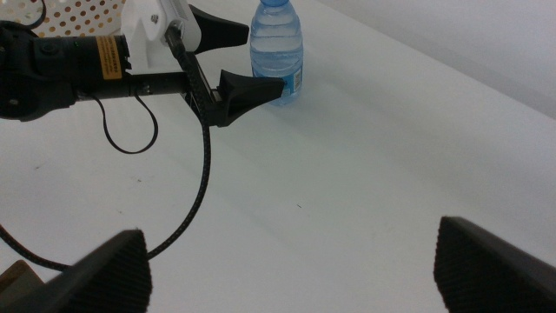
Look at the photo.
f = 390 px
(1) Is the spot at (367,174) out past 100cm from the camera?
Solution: No
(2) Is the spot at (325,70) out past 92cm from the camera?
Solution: No
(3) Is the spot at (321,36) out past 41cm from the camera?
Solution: Yes
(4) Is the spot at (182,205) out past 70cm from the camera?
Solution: No
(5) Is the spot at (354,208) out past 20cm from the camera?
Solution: Yes
